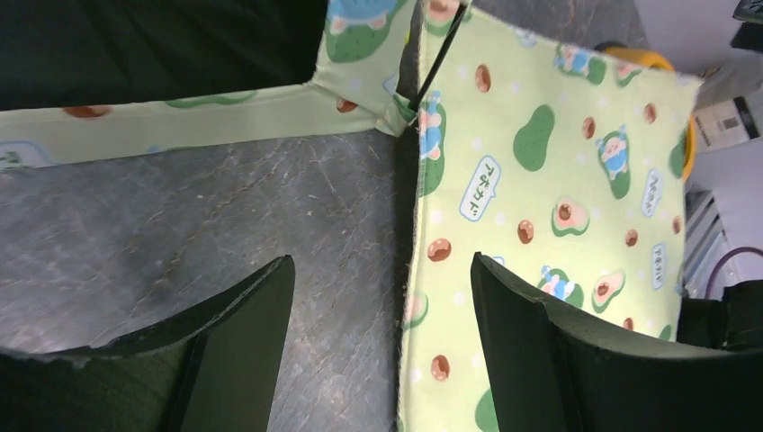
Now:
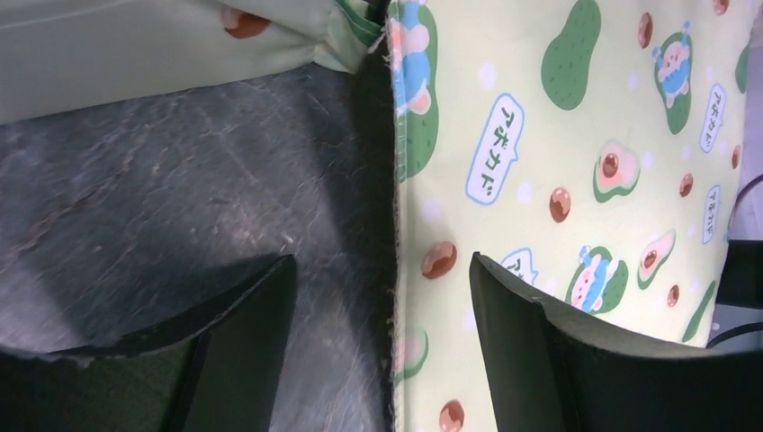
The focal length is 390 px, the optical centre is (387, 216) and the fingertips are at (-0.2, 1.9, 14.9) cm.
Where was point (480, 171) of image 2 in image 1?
[469, 200]
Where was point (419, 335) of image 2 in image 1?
[422, 297]
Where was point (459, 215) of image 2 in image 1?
[455, 224]
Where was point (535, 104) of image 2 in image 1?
[508, 164]
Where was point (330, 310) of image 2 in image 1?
[367, 277]
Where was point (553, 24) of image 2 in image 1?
[521, 119]
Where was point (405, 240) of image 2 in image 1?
[419, 233]
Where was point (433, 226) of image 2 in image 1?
[437, 228]
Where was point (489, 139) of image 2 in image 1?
[476, 181]
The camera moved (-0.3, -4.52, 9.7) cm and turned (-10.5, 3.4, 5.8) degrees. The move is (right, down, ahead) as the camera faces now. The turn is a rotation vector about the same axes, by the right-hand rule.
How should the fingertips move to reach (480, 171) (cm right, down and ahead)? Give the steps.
In image 1: (469, 200)
Lens distortion: small
Corrected for the turn = (469, 200) rotated by (10.5, -3.4, -5.8) degrees = (441, 120)
Disparity in y = 120 - 171 = -51 px
Pixels from centre = 120 - 216 = -96 px
Depth = (focal length * move down - pixels from centre * move ahead) / disparity = (390 * (-4.52) - (-96) * 9.7) / (-51) = (-1762.8 - (-931.2)) / (-51) = -831.6 / (-51) = 16.3 cm
Right of the camera = (x - centre x) * depth / focal length = (480 - 387) * 16.3 / 390 = 3.9 cm
Down from the camera = (y - centre y) * depth / focal length = (171 - 216) * 16.3 / 390 = -1.9 cm
Offset = (right, down, depth) - fingertips = (3.9, -1.9, 16.3) - (-0.2, 1.9, 14.9) = (4.1, -3.8, 1.4) cm
Between the fingers? no
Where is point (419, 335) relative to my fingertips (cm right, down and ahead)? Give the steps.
In image 1: (422, 297)
Lens distortion: small
Corrected for the turn = (422, 297) rotated by (10.5, -3.4, -5.8) degrees = (403, 222)
Disparity in y = 222 - 335 = -113 px
Pixels from centre = 222 - 216 = 6 px
Depth = (focal length * move down - pixels from centre * move ahead) / disparity = (390 * (-4.52) - 6 * 9.7) / (-113) = (-1762.8 - 58.2) / (-113) = -1821 / (-113) = 16.1 cm
Right of the camera = (x - centre x) * depth / focal length = (419 - 387) * 16.1 / 390 = 1.3 cm
Down from the camera = (y - centre y) * depth / focal length = (335 - 216) * 16.1 / 390 = 4.9 cm
Offset = (right, down, depth) - fingertips = (1.3, 4.9, 16.1) - (-0.2, 1.9, 14.9) = (1.5, 3.0, 1.2) cm
Between the fingers? no
